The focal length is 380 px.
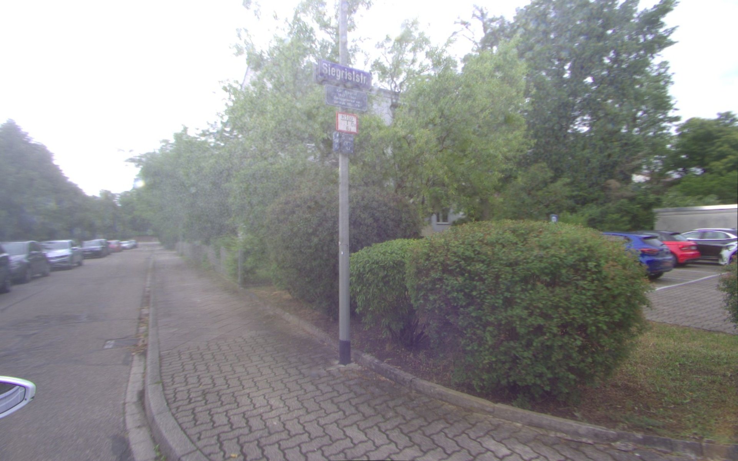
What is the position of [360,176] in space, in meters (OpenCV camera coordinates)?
(-0.14, -0.94, 6.00)

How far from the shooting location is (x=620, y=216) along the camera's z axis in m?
18.7

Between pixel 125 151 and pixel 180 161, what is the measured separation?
2.54 m

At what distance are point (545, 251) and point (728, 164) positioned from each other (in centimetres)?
4892

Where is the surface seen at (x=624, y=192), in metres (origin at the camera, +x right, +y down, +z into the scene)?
(12.96, -2.22, 19.22)

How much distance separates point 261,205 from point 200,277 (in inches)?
263

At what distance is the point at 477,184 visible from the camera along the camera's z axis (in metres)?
8.08

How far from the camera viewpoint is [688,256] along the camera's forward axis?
14.2 metres

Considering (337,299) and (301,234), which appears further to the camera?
(337,299)

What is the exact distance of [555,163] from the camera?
2555cm

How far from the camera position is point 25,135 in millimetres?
32650

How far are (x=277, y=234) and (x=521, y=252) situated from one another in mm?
3803

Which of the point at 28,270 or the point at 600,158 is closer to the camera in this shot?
the point at 28,270

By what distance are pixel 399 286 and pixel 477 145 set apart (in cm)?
390

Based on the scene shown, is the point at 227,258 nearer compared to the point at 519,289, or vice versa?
the point at 519,289

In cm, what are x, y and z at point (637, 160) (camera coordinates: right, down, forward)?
(1349, -375, 1898)

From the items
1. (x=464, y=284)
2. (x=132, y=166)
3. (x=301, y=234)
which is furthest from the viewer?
(x=132, y=166)

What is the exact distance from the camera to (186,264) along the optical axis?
62.9 feet

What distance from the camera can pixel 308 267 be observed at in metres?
5.17

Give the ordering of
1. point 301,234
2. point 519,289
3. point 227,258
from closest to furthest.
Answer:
1. point 519,289
2. point 301,234
3. point 227,258

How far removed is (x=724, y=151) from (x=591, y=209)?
99.6 feet

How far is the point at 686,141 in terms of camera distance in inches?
1797

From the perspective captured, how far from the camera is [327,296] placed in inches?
227
